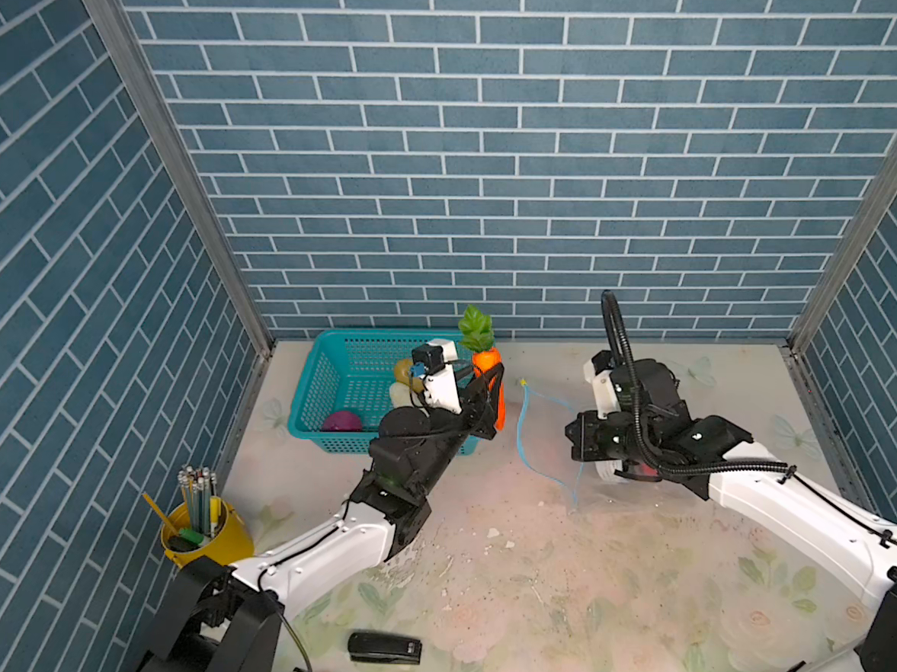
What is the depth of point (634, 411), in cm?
62.6
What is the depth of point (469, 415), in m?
0.706
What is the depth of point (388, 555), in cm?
62.7
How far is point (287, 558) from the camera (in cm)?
50.4
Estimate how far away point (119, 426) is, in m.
0.803
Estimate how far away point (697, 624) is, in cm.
85.8
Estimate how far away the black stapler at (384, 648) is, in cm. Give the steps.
Real span ≈ 11.1 cm
Edge pixels: (345, 648), (424, 648)
Span in pixels = 424 - 345 = 79 px
Focal length ≈ 560 px
Depth = focal length * real span / span in pixels = 560 * 11.1 / 79 = 78.7 cm
